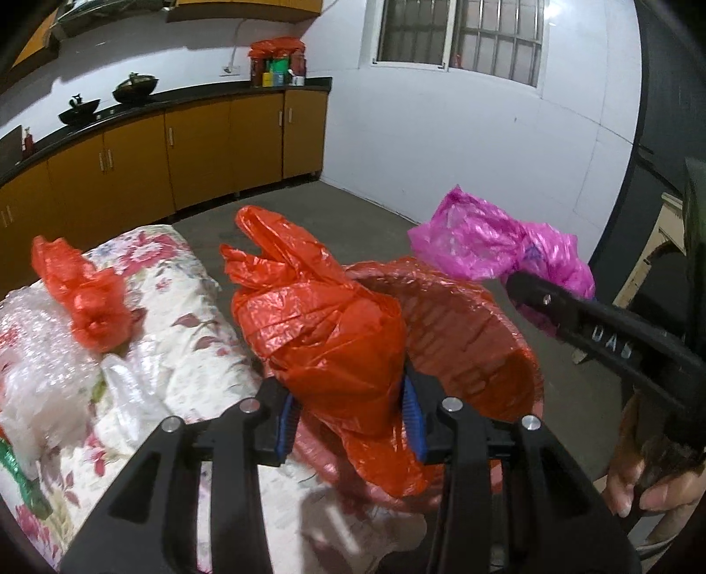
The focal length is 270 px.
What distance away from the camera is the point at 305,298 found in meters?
0.09

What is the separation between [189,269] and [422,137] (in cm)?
144.3

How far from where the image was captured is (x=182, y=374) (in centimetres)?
19.6

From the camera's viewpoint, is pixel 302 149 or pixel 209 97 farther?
pixel 302 149

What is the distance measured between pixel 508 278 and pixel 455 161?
4.486 feet

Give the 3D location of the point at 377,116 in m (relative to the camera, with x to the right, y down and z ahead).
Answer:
(0.161, -1.087, 1.466)

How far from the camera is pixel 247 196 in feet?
5.69

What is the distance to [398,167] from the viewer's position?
1.54m

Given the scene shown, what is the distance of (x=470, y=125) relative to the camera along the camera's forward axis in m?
1.11

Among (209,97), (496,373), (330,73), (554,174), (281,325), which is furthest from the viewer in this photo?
(330,73)

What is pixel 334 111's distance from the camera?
1671 millimetres

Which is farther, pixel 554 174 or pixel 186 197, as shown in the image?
pixel 186 197

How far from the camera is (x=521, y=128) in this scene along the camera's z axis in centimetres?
92.3

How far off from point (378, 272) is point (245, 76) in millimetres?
2233

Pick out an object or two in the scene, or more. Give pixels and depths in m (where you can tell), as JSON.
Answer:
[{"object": "barred window", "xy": [459, 37]}, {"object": "crumpled red bag", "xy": [317, 327], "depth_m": 0.084}, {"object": "white wall", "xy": [463, 146], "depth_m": 1.188}]

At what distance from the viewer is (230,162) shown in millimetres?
1457

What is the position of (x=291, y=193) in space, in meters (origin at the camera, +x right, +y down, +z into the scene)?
(-0.431, -0.679, 1.824)

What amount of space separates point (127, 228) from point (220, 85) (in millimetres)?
1259
